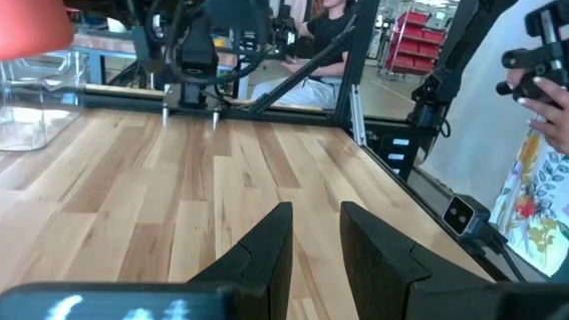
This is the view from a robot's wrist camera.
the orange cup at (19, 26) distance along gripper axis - 7.7 inches
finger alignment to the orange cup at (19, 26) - left 9.3 inches, up 2.7 inches
